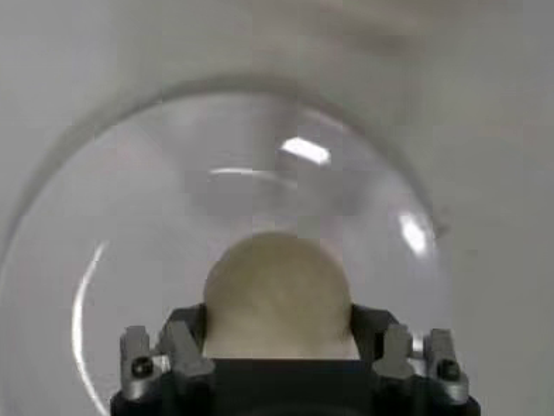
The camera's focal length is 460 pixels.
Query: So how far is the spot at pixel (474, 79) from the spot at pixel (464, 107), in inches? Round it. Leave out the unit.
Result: 1
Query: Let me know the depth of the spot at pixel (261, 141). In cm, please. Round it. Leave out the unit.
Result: 33
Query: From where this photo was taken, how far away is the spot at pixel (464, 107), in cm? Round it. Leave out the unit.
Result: 39
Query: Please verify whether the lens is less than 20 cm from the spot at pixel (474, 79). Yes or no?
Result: No
